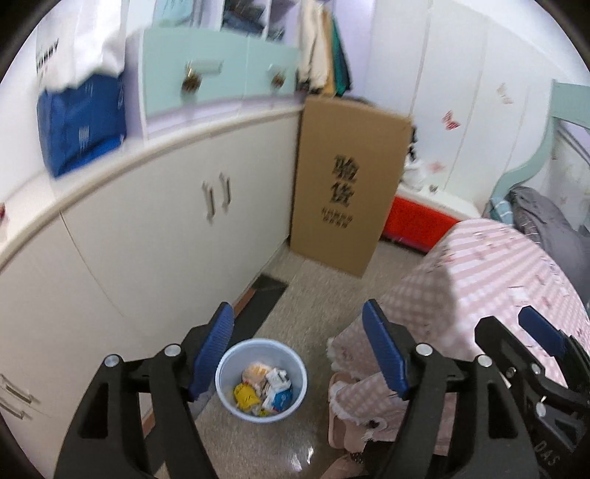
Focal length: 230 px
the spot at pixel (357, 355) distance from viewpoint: 0.545 metres
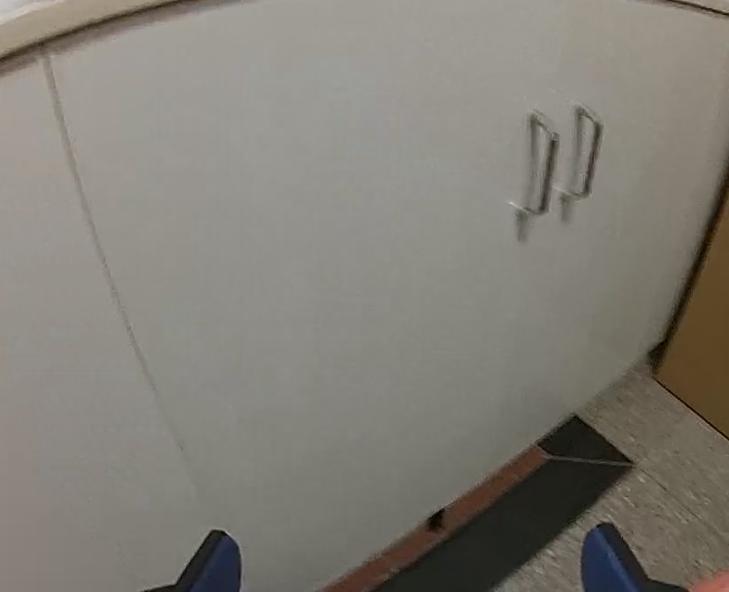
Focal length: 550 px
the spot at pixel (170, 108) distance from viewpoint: 0.258 metres
